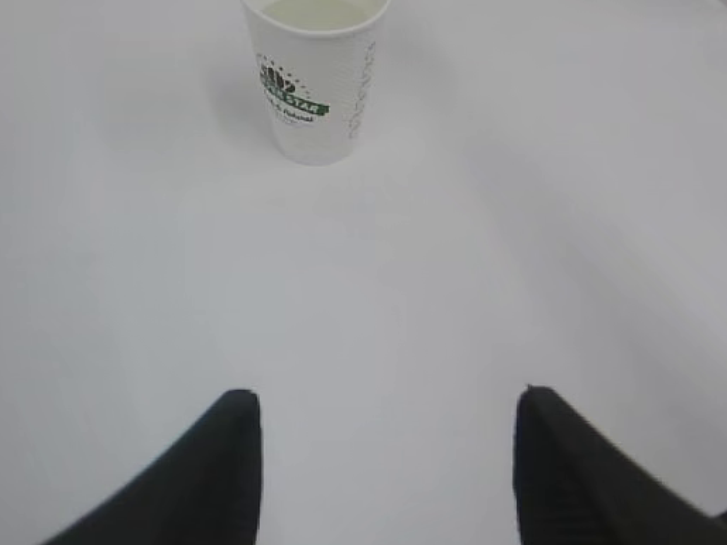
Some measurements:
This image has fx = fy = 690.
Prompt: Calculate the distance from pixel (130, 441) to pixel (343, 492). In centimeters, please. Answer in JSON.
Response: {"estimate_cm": 10.7}

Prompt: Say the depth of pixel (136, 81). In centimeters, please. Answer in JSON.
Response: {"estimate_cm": 48.9}

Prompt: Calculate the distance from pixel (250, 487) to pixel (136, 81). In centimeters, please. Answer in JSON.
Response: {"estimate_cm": 43.8}

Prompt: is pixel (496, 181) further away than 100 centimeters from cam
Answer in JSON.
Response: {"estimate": false}

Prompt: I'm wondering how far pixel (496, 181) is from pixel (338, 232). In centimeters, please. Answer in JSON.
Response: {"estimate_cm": 11.2}

